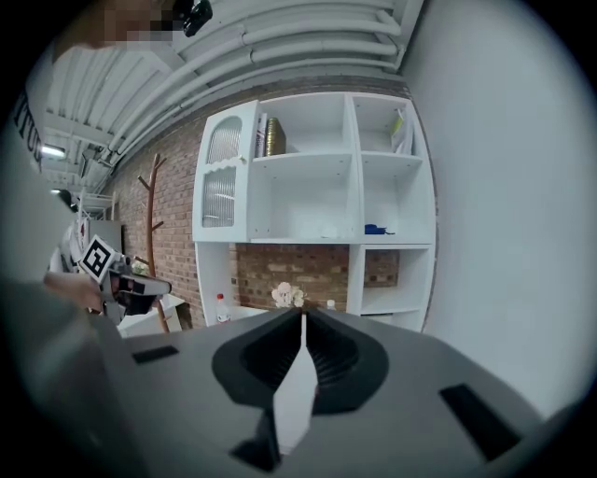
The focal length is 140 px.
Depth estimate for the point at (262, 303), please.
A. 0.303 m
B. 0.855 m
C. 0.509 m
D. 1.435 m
B. 0.855 m
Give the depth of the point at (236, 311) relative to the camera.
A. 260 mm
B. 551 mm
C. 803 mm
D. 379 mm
C. 803 mm
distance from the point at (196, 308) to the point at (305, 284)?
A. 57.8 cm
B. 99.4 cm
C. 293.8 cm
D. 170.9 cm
B. 99.4 cm
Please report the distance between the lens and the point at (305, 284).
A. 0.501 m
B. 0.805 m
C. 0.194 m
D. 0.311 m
B. 0.805 m
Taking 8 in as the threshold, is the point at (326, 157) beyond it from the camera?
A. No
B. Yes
B. Yes
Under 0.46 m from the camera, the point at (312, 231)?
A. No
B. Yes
A. No
